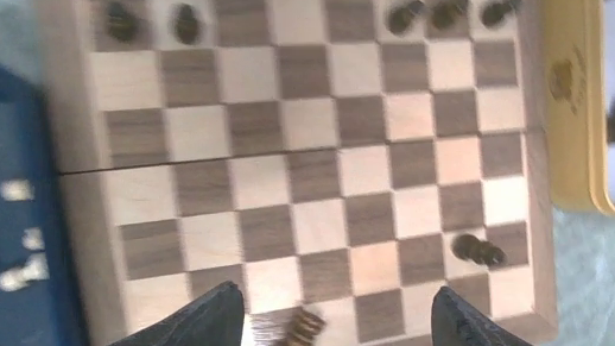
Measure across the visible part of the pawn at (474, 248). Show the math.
Actual size ≈ 3.5 cm
Edges: (452, 243), (505, 257)
Size in the image = √((505 - 452)² + (257 - 243)²) = 55 px
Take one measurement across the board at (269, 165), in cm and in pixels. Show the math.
Actual size ≈ 28.5 cm
Edges: (62, 180), (544, 146)
Size in the image = √((544 - 62)² + (180 - 146)²) = 483 px
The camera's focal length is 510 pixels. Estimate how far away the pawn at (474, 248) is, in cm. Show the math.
Distance from the camera = focal length × actual size / size in the image = 510 × 3.5 / 55 = 32.5 cm
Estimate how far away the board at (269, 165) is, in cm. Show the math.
Distance from the camera = focal length × actual size / size in the image = 510 × 28.5 / 483 = 30.1 cm
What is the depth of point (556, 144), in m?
0.355
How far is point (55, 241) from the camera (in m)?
0.245
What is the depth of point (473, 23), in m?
0.316
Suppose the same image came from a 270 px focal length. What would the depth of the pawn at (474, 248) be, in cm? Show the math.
Distance from the camera = focal length × actual size / size in the image = 270 × 3.5 / 55 = 17.2 cm
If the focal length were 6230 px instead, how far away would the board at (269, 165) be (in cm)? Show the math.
Distance from the camera = focal length × actual size / size in the image = 6230 × 28.5 / 483 = 367.6 cm
